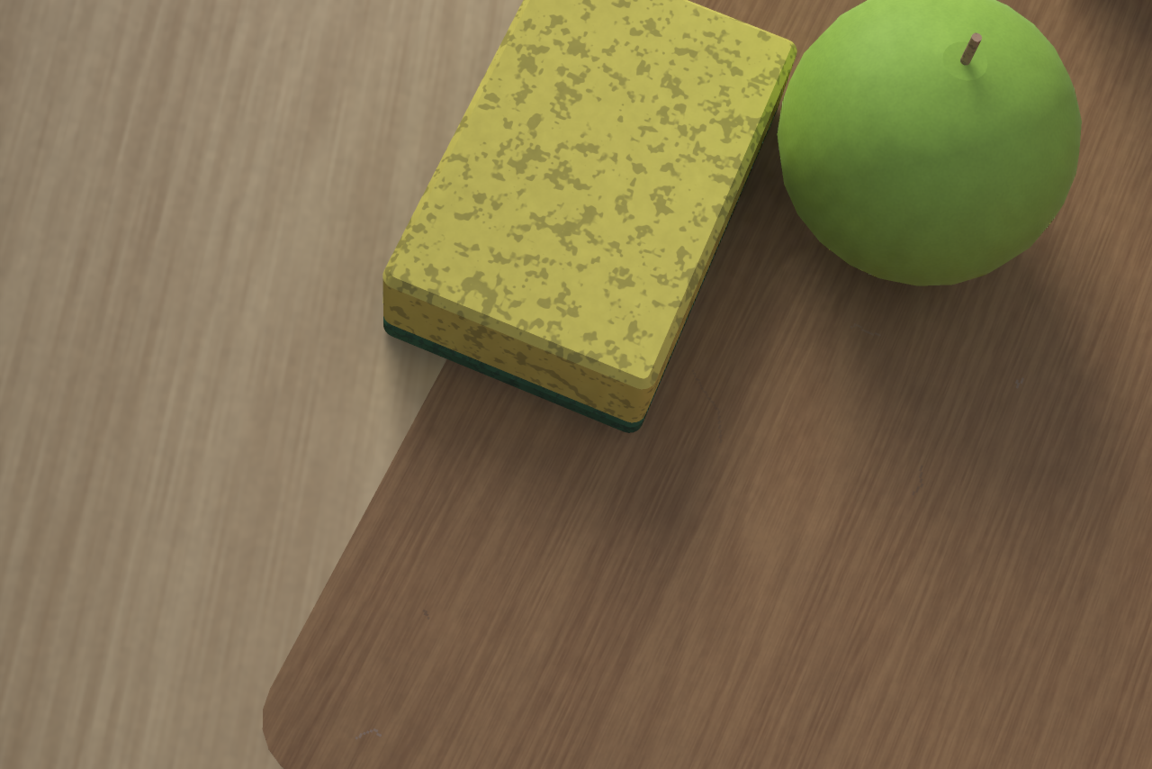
(1) How distant is the sponge at (587, 198) from the point at (490, 346) in centimeters? Reply in plain English.
Solution: 4.5 cm
(2) From where this photo was taken, how far away is the sponge at (587, 198) in centimeters? Reply in plain English.
Solution: Approximately 48.5 cm.
(3) Work out how far the point at (551, 722) is from the camera's viewpoint. [centimeters] Reply in plain English.
Solution: Roughly 46.1 cm.
